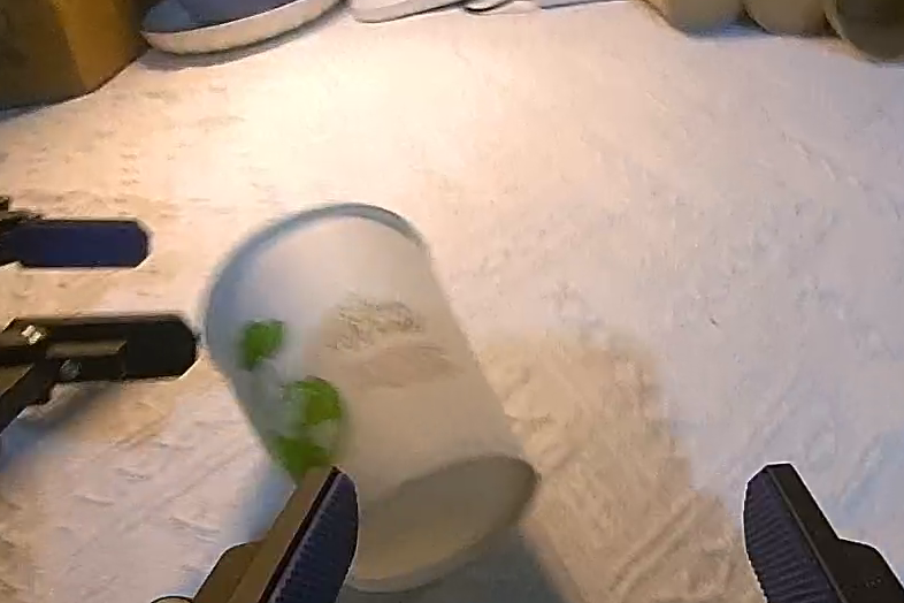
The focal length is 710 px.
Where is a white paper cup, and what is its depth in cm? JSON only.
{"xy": [339, 346], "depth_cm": 14.8}
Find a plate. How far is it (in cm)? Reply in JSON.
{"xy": [167, 30], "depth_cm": 45.8}
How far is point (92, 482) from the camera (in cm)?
19.5
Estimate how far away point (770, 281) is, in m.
0.25
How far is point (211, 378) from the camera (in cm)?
22.9
